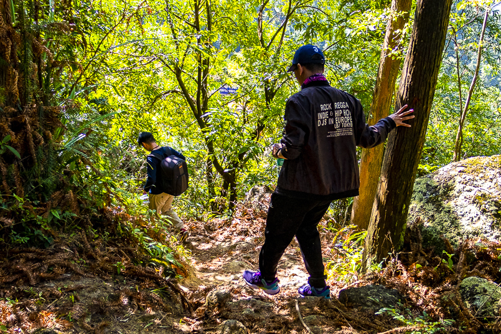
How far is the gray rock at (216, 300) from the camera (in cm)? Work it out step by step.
Opposite edges: (206, 296), (231, 296)
Physical size ≈ 25.6 cm
Apparent size = 231 - 206 = 25 px
Focal length ≈ 350 px
Depth = focal length * physical size / apparent size = 350 * 25.6 / 25 = 358.4 cm
